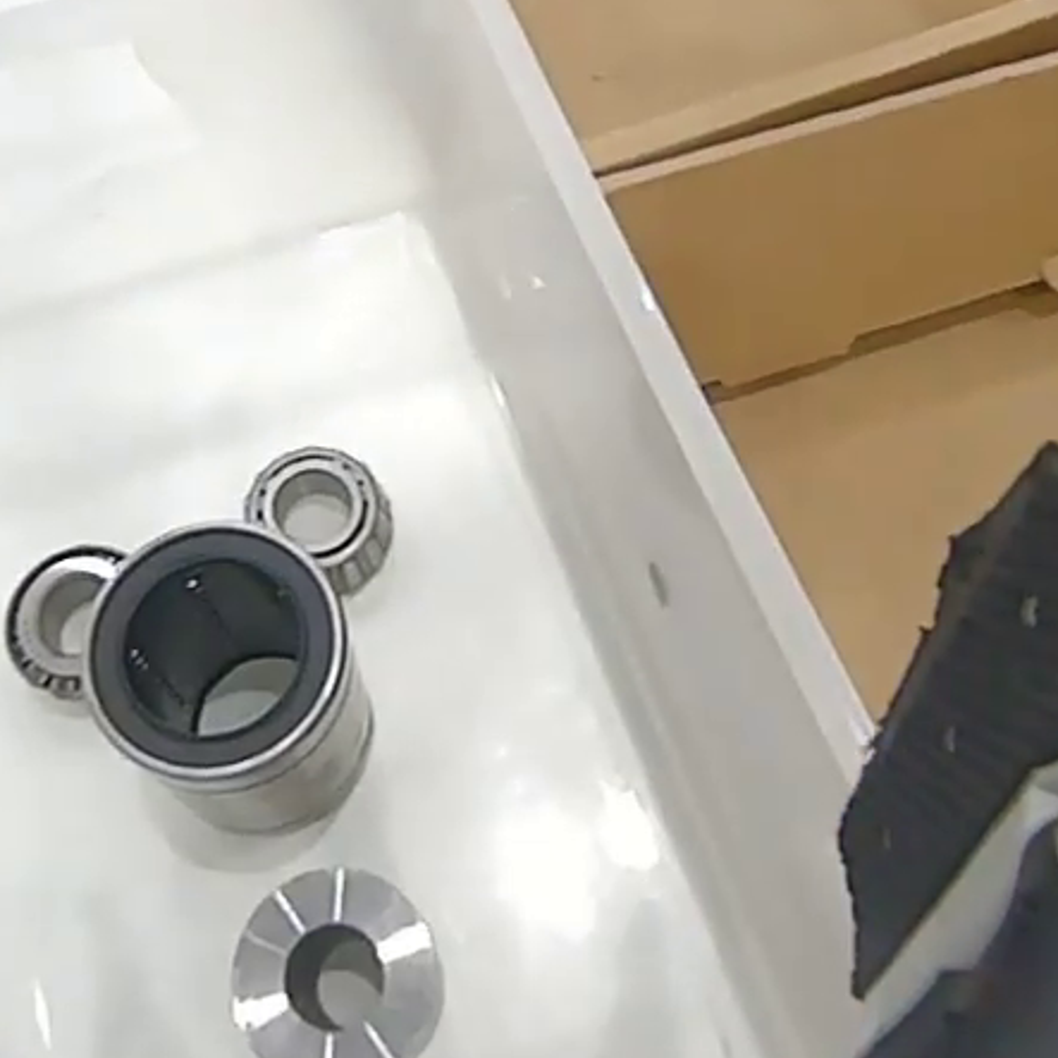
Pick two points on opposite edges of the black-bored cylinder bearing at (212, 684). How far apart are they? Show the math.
True size ≈ 5.0 cm
Opposite edges: (93, 715), (352, 648)
Size in pixels = √((352 - 93)² + (715 - 648)²) = 268 px
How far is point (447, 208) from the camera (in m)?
0.328
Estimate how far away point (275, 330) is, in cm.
32.9
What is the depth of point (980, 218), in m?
0.287
